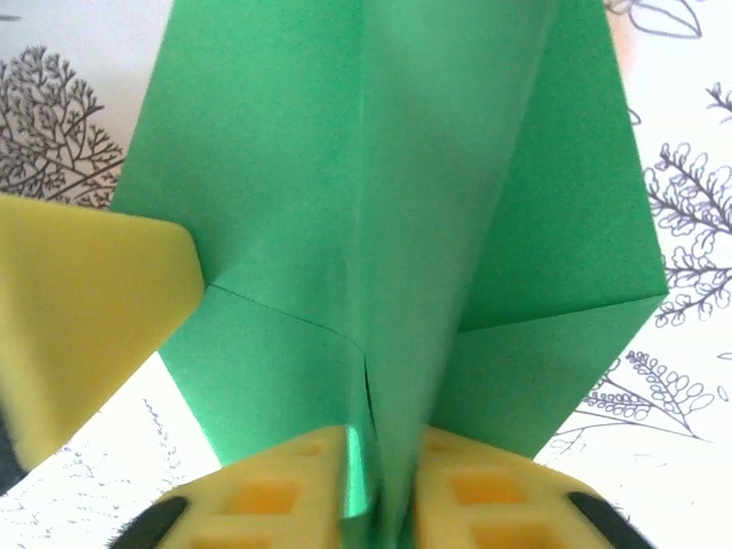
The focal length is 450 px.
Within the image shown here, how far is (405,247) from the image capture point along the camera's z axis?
0.083 m

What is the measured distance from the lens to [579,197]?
0.259 feet

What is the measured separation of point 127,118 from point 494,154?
76mm

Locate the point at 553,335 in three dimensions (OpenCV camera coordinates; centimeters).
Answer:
(3.5, 1.2, 8.5)

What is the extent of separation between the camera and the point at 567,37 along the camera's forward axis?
7.4 cm

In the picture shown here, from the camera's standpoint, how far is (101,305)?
0.060 m

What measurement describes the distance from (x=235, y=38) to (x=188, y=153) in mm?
23

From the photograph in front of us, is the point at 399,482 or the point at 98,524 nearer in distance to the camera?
the point at 399,482

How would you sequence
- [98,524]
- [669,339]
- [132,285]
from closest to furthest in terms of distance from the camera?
[132,285] < [669,339] < [98,524]

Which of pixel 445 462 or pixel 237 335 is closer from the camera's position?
pixel 445 462

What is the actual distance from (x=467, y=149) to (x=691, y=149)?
0.130ft

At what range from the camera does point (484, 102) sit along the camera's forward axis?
0.252ft

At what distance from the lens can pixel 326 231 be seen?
0.088 meters

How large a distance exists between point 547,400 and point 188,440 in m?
0.087

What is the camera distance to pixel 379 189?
8.3 cm

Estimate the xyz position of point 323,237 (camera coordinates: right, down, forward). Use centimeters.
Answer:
(-0.9, -0.7, 8.8)

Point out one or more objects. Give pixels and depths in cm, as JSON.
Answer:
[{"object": "paper plane", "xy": [389, 172], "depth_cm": 8.2}]

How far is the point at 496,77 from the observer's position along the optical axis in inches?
2.98
